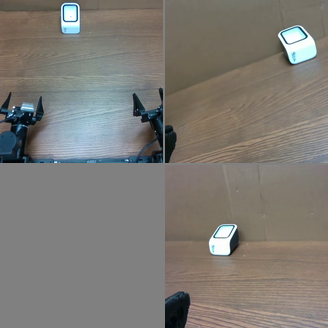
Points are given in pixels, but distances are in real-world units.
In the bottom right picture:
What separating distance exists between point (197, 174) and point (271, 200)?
0.338m

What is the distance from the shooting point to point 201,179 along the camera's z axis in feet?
2.132

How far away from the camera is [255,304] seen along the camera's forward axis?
0.334 metres

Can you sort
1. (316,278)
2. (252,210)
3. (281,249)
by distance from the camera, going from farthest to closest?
(252,210), (281,249), (316,278)

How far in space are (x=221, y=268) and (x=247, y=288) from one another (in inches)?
5.72

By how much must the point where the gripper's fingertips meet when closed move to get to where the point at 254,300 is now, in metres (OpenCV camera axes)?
(0.007, 0.092, 0.252)

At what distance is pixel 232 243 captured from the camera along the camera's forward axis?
1.912 ft

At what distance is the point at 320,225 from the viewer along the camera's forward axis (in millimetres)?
546

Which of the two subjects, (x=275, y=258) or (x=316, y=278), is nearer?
(x=316, y=278)

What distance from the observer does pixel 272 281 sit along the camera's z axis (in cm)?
39.3

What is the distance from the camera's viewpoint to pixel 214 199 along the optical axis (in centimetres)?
66.8

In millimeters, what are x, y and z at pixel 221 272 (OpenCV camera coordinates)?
(-78, 83, 480)

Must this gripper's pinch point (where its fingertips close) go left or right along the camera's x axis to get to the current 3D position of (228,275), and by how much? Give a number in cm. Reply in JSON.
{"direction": "left", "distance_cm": 6.6}

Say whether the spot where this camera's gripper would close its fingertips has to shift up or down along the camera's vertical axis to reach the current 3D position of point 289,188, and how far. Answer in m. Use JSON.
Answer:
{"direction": "up", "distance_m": 0.250}

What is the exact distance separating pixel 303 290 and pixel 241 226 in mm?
418

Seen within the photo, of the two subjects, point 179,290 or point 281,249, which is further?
point 281,249

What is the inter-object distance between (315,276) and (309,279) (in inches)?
0.90

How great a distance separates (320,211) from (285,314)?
1.339ft

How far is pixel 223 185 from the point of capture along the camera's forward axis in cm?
62.3

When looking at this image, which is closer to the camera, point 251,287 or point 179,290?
point 251,287

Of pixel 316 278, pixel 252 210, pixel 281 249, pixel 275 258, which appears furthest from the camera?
pixel 252 210

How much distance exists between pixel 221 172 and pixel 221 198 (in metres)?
0.105

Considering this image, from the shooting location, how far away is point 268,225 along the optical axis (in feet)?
2.050

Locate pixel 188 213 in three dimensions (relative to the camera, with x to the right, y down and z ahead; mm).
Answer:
(-282, -164, 760)

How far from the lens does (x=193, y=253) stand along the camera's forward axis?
656mm

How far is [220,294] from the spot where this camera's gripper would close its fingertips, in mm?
314

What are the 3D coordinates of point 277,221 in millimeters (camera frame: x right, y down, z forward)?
(129, -105, 603)
